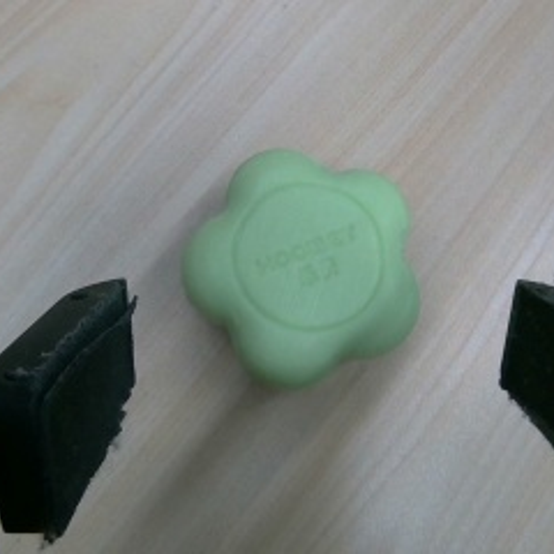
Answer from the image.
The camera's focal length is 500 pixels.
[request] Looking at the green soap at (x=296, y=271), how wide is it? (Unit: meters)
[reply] 0.060 m
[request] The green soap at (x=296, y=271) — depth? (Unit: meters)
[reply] 0.127 m
